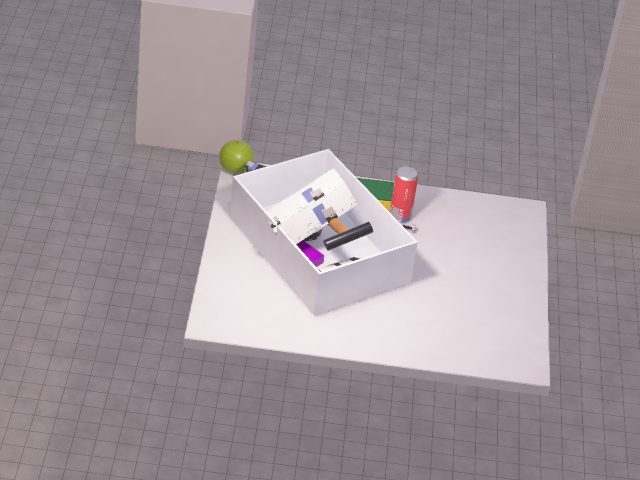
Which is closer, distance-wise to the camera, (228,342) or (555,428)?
(228,342)

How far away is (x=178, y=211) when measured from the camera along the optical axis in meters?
5.356

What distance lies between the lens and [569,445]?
4.759 meters

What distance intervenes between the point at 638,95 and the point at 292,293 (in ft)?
5.248

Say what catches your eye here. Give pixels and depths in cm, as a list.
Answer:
- hammer [345,233]: 397.3 cm
- box [312,206]: 401.8 cm

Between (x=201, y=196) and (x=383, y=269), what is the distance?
151.2 cm

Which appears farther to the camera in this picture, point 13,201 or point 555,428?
point 13,201

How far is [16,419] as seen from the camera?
4630 mm

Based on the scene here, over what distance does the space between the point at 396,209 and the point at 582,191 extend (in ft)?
4.330

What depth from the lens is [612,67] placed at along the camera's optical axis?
511.8 cm

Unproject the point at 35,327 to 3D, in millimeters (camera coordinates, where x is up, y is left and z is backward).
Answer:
(-239, 776, -4904)

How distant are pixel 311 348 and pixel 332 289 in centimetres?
14.9

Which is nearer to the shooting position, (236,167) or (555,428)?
(236,167)

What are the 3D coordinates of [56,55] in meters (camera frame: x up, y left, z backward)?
(0.608, 0.868, -5.924)

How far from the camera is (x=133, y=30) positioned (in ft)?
19.966

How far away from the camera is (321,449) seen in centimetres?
465.6

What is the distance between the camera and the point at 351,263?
3936 millimetres

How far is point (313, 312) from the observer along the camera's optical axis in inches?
156.34
